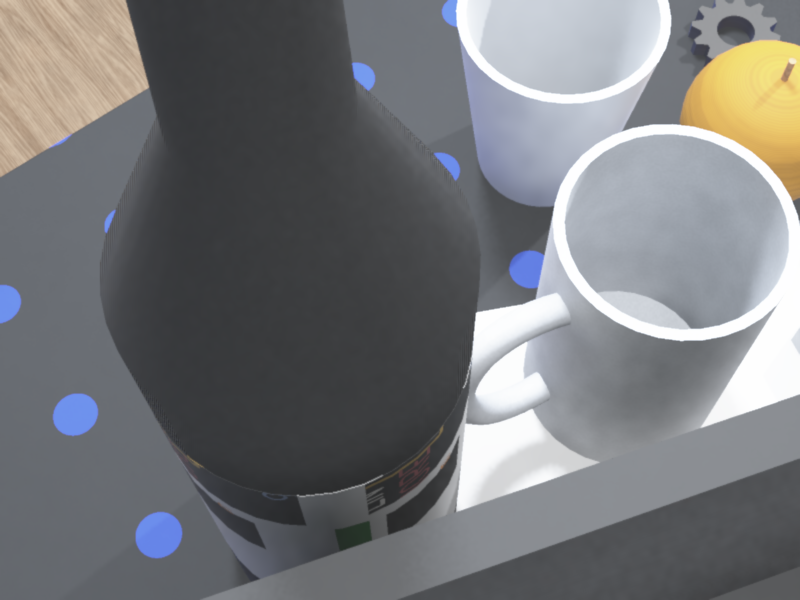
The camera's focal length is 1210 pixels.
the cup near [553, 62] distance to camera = 0.46 m.
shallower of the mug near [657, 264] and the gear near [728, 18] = The mug.
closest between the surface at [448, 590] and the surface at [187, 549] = The surface at [448, 590].
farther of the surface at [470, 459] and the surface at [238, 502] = The surface at [470, 459].
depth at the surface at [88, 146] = 0.47 m.
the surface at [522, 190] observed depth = 0.45 m.
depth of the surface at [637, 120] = 0.48 m.
